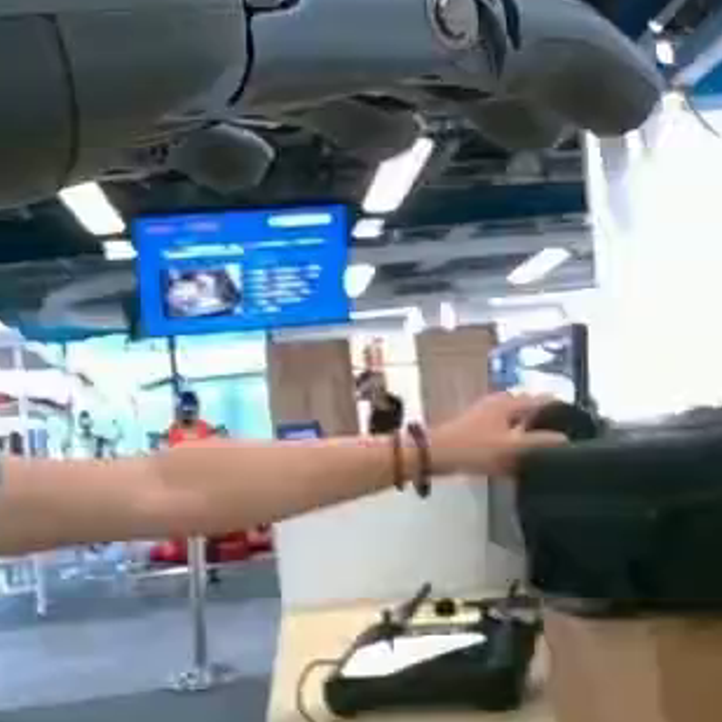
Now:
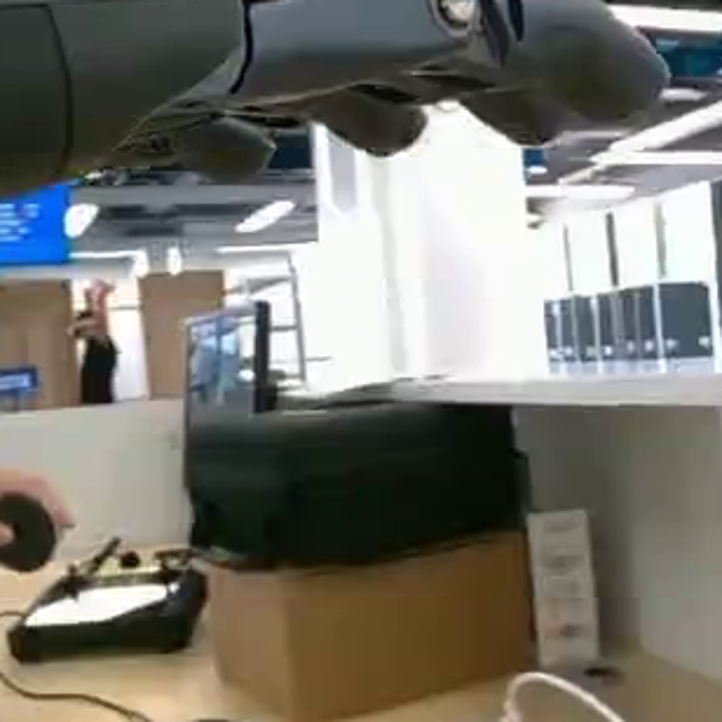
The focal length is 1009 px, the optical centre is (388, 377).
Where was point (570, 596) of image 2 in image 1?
out of view
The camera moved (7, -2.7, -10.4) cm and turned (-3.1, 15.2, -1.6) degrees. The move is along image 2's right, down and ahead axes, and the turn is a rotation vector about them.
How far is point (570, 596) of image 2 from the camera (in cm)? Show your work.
In image 1: out of view, so can't triangulate
Depth by eye ~ 84.5 cm
